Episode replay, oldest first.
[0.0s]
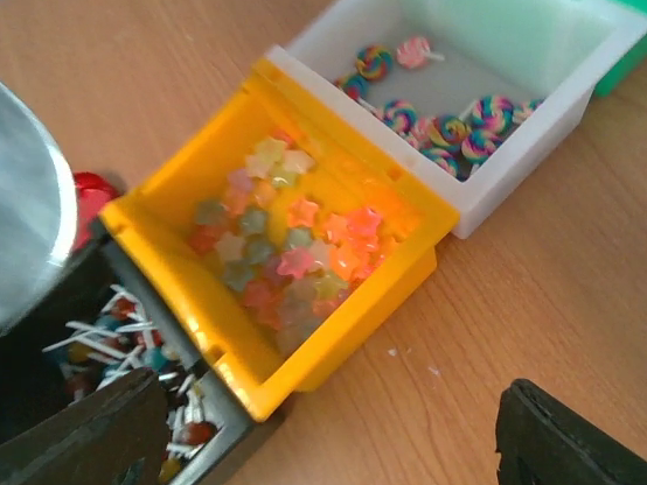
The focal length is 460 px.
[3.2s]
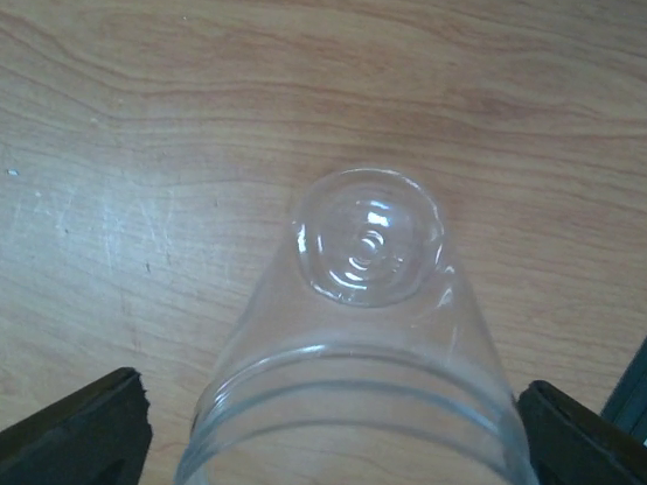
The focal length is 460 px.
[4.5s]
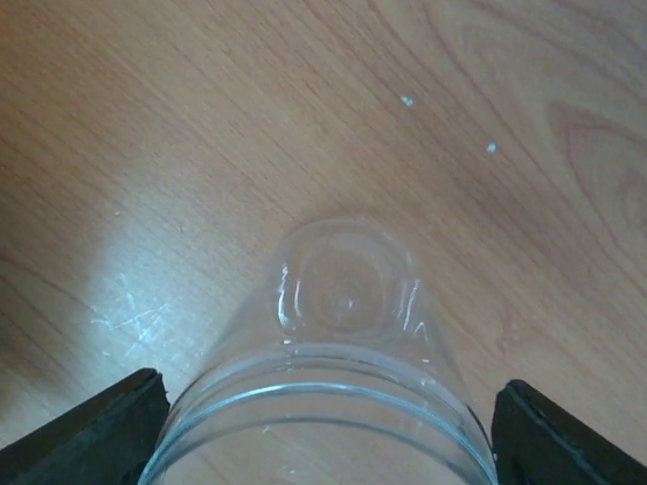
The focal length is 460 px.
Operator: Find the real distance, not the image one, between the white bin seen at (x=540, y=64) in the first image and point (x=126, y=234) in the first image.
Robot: About 25.0 cm.
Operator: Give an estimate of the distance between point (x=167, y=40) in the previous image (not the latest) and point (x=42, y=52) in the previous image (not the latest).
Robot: About 4.7 cm.
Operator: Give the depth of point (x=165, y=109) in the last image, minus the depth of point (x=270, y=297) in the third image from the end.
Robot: -10.4 cm.
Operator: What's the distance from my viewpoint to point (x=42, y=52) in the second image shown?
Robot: About 16.2 cm.
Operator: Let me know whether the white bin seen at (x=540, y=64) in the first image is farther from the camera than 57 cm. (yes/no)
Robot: No.
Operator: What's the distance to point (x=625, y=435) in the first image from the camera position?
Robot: About 21.2 cm.
